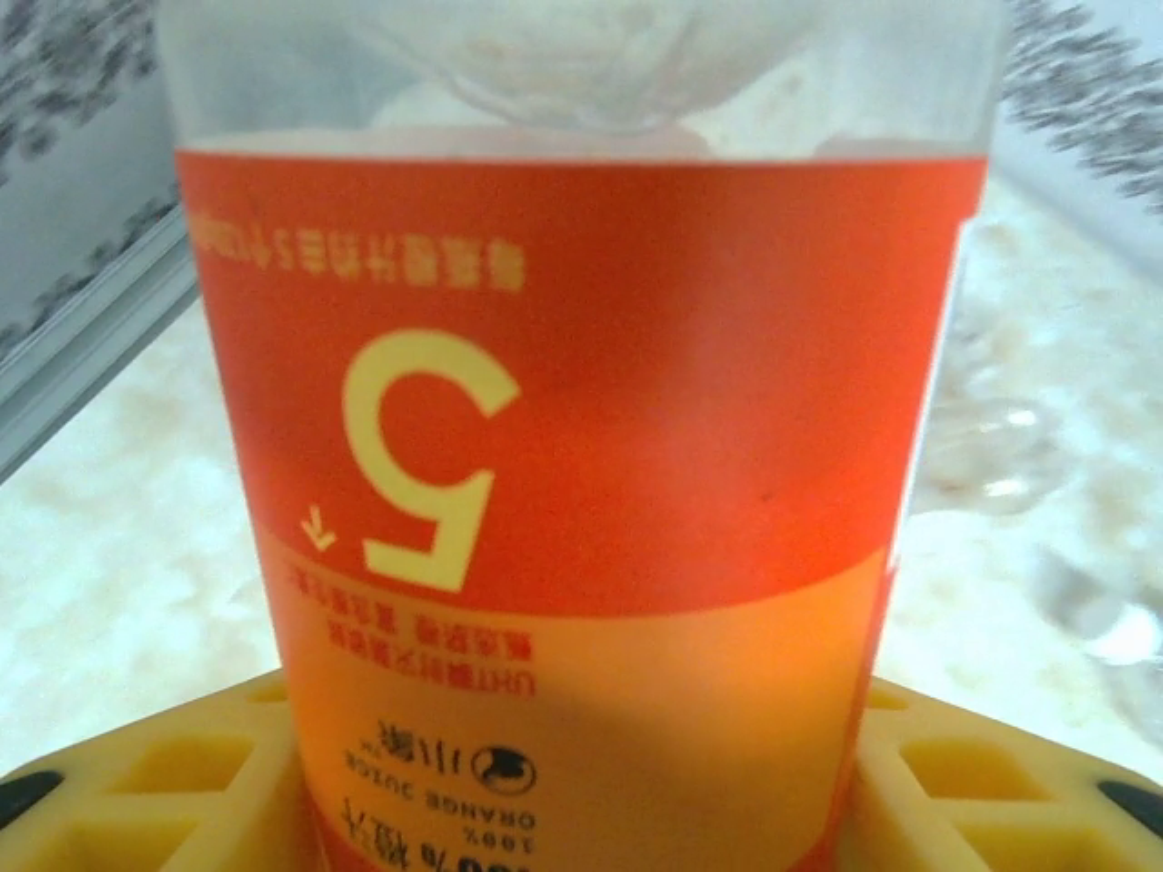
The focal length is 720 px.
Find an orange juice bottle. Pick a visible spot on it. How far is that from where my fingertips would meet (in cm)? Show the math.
Where the fingertips would meet: at (575, 702), depth ≈ 9.4 cm
Orange juice bottle: at (582, 455), depth ≈ 4.2 cm
Ahead = object depth - fingertip depth = 4.2 - 9.4 = -5.2 cm
Right of the fingertips ≈ 0.0 cm
Down from the fingertips ≈ -3.3 cm
Total distance = √(ahead² + right² + down²) = √((-5.2)² + 0.0² + (-3.3)²) = 6.2 cm
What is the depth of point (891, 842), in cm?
6.2
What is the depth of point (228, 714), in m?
0.075
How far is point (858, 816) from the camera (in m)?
0.069
